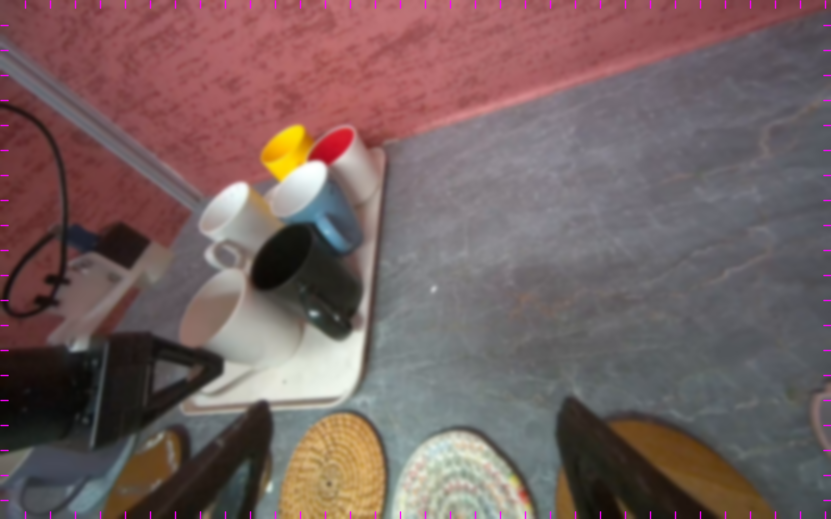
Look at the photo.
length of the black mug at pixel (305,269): 13 cm.
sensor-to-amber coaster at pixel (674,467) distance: 18 cm.
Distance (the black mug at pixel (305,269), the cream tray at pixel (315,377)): 12 cm.
